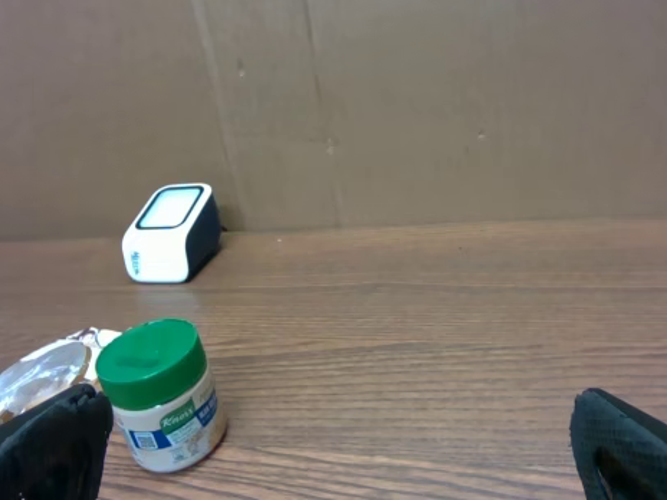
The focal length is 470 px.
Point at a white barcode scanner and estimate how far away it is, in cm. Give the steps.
Position in the image: (170, 246)
Endpoints: (125, 232), (219, 232)
Size in pixels = 219 - 125 = 94 px
True size ≈ 11.5 cm
Depth = focal length * true size / size in pixels = 470 * 11.5 / 94 = 57.5 cm
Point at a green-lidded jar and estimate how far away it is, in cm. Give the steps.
Position in the image: (150, 365)
Endpoints: (137, 326), (188, 465)
Size in pixels = sqrt((188 - 137)^2 + (465 - 326)^2) = 148 px
True size ≈ 10.0 cm
Depth = focal length * true size / size in pixels = 470 * 10.0 / 148 = 31.8 cm
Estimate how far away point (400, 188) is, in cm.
62.7
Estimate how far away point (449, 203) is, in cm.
62.1
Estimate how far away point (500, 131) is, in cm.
56.7
